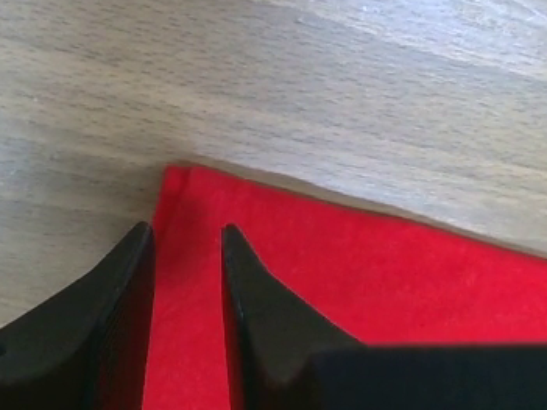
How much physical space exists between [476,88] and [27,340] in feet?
0.481

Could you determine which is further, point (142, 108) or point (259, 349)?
point (142, 108)

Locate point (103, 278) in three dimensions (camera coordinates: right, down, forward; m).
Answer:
(-0.030, 0.013, 0.105)

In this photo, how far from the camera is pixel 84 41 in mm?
150

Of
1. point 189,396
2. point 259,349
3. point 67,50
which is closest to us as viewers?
point 259,349

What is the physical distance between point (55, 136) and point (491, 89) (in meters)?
0.125

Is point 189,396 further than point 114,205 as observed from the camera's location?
Yes

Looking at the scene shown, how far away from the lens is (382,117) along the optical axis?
7.00 inches

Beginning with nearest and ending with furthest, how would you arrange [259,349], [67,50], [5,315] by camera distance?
1. [259,349]
2. [67,50]
3. [5,315]

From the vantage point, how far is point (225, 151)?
17.0 centimetres

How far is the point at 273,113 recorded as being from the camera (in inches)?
6.68

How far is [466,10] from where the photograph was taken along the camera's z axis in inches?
6.76

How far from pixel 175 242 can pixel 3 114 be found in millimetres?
59

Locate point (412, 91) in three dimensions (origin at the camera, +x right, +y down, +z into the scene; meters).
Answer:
(0.039, -0.033, 0.177)

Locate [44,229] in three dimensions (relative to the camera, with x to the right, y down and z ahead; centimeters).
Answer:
(-6.4, 0.7, 16.6)

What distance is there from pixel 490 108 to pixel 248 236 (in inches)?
3.17

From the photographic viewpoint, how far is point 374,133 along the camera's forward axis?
0.587 ft

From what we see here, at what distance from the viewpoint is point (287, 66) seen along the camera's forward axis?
166mm

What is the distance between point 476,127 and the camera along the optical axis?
18.6 cm

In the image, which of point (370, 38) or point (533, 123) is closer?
point (370, 38)

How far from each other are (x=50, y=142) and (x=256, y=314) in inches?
3.66

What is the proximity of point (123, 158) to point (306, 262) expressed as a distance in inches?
2.49

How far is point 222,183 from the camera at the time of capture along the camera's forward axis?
0.171 meters
